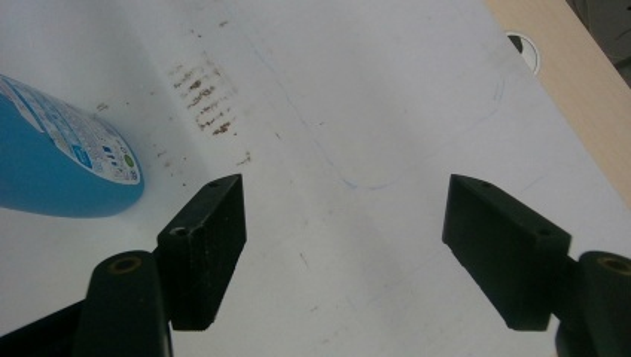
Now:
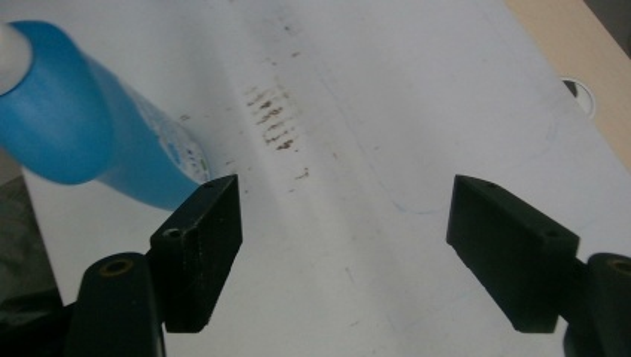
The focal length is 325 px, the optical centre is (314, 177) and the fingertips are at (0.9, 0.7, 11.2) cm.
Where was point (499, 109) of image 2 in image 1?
[445, 71]
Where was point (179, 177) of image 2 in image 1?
[94, 181]
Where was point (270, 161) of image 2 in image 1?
[206, 148]
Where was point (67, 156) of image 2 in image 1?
out of view
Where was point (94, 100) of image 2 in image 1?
out of view
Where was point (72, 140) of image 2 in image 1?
out of view
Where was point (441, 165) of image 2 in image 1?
[389, 136]
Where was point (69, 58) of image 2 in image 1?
out of view
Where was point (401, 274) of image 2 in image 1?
[357, 253]
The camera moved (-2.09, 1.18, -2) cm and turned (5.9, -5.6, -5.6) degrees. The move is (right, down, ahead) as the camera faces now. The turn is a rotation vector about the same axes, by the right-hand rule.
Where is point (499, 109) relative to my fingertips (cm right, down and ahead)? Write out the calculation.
Match in image 1: (445, 71)
Lens distortion: small
With the camera's turn undone = (445, 71) rotated by (-5.9, 5.6, 5.6) degrees = (488, 118)
Shift in x = 488 - 499 = -11 px
Pixels from centre = 488 - 314 = 174 px
Depth = (focal length * move right - pixels from centre * move ahead) / shift = (325 * (-2.09) - 174 * (-2)) / (-11) = (-679.25 - (-348)) / (-11) = -331.25 / (-11) = 30.1 cm
Right of the camera ~ 17.3 cm
Down from the camera ~ -6.4 cm
From the fingertips = (right, down, depth) - fingertips = (17.3, -6.4, 30.1) - (0.9, 0.7, 11.2) = (16.4, -7.1, 18.9) cm
Between the fingers? no
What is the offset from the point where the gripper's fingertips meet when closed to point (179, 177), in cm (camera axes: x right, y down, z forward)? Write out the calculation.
Match in image 1: (94, 181)
Lens distortion: small
With the camera's turn undone = (94, 181) rotated by (-5.9, 5.6, 5.6) degrees = (136, 195)
Shift in x = 136 - 179 = -43 px
Pixels from centre = 136 - 314 = -178 px
Depth = (focal length * move right - pixels from centre * move ahead) / shift = (325 * (-2.09) - (-178) * (-2)) / (-43) = (-679.25 - 356) / (-43) = -1035.25 / (-43) = 24.1 cm
Right of the camera = (x - centre x) * depth / focal length = (179 - 314) * 24.1 / 325 = -10.0 cm
Down from the camera = (y - centre y) * depth / focal length = (177 - 177) * 24.1 / 325 = 0.0 cm
From the fingertips = (right, down, depth) - fingertips = (-10.0, 0.0, 24.1) - (0.9, 0.7, 11.2) = (-10.9, -0.7, 12.9) cm
Between the fingers? no
